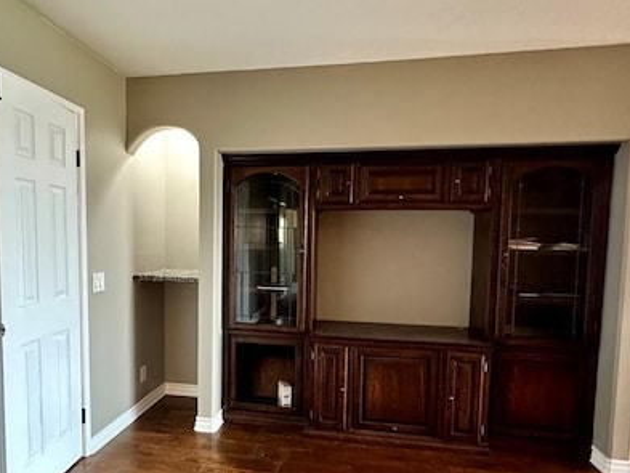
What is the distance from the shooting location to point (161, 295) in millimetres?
3856

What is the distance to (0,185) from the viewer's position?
202cm

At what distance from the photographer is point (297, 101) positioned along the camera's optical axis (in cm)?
317

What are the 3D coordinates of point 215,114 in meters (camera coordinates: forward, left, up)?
(3.22, 0.72, 0.85)

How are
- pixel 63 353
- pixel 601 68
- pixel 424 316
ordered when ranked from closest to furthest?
pixel 63 353 < pixel 601 68 < pixel 424 316

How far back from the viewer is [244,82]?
3208 mm

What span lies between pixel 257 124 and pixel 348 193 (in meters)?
0.80

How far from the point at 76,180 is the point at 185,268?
59.0 inches

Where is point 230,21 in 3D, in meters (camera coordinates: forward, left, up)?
(2.51, 0.47, 1.15)

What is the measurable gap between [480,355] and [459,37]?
1.98 meters

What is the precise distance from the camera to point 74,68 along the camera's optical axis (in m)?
2.69

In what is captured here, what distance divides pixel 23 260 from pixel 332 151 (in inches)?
79.8

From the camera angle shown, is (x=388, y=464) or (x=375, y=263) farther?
(x=375, y=263)

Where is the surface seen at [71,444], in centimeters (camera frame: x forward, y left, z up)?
(258, 151, -129)

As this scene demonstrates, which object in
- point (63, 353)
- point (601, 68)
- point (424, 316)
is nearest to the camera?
point (63, 353)

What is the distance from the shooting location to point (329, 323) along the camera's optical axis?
3.64 meters

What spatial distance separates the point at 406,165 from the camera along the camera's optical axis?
3224 millimetres

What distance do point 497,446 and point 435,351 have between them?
79cm

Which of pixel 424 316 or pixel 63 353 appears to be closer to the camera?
pixel 63 353

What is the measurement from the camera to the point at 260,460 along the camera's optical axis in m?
2.81

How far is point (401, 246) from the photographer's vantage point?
3694 mm

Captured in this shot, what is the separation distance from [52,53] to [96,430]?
2355 millimetres
